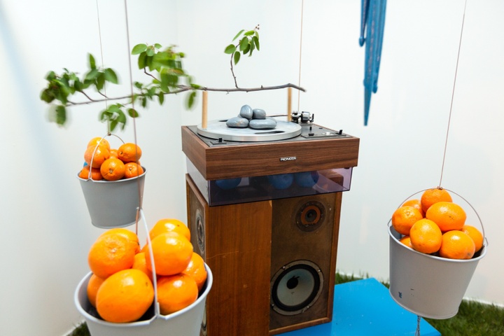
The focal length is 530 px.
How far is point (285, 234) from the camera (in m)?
1.534
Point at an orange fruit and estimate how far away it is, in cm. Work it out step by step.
Pixel: (124, 296)
Endpoints: (99, 313), (150, 279)
Size in pixels = √((150 − 99)² + (313 − 279)²) = 61 px
Physical size ≈ 9.7 cm
Depth = focal length × physical size ÷ size in pixels = 530 × 9.7 ÷ 61 = 84.3 cm
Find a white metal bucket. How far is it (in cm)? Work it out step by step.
Pixel: (428, 279)
Endpoints: (390, 266), (465, 292)
Size in pixels = √((465 − 390)² + (292 − 266)²) = 79 px
Physical size ≈ 19.2 cm
Depth = focal length × physical size ÷ size in pixels = 530 × 19.2 ÷ 79 = 128.8 cm
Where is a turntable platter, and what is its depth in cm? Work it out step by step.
Pixel: (249, 132)
Endpoints: (197, 131), (300, 132)
Size in pixels = √((300 − 197)² + (132 − 131)²) = 103 px
Physical size ≈ 27.5 cm
Depth = focal length × physical size ÷ size in pixels = 530 × 27.5 ÷ 103 = 141.5 cm
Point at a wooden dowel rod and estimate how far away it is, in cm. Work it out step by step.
Pixel: (204, 110)
Endpoints: (204, 128), (205, 91)
Size in pixels = √((205 − 204)² + (128 − 91)²) = 37 px
Physical size ≈ 10.1 cm
Depth = focal length × physical size ÷ size in pixels = 530 × 10.1 ÷ 37 = 144.7 cm
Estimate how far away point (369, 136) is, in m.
2.048
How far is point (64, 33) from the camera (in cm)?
157.3
